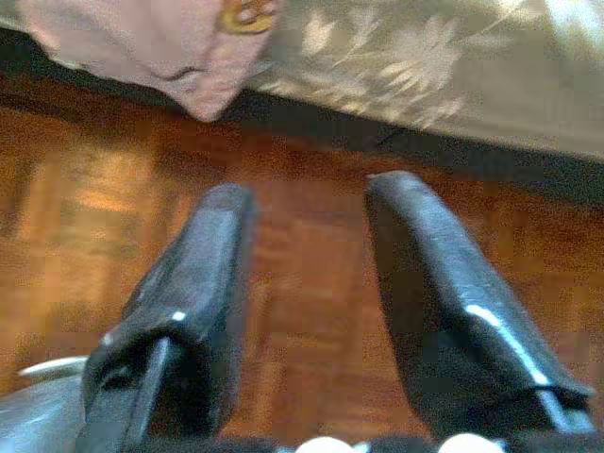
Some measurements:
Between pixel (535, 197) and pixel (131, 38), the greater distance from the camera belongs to pixel (535, 197).
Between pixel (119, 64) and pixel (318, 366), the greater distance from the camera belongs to pixel (318, 366).
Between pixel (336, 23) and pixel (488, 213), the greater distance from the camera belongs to pixel (488, 213).
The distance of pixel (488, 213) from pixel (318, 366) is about 49.4 centimeters.
